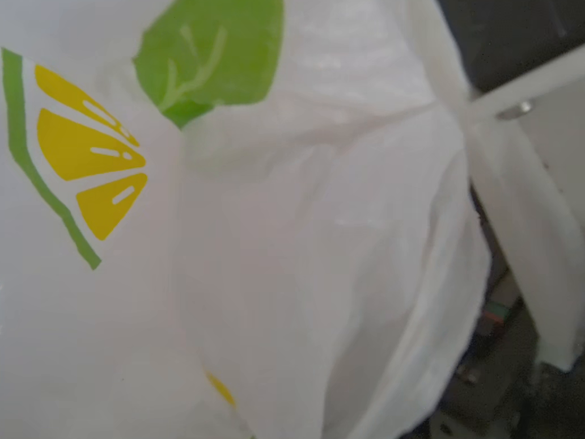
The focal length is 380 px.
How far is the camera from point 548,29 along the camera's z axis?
0.070 meters

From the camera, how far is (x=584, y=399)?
0.288 ft

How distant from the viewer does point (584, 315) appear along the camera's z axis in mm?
90

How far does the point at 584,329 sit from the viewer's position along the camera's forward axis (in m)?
0.089

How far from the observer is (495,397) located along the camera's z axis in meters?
0.089

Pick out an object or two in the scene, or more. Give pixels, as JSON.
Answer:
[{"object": "bag", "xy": [67, 15]}]

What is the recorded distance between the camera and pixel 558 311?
0.090 meters
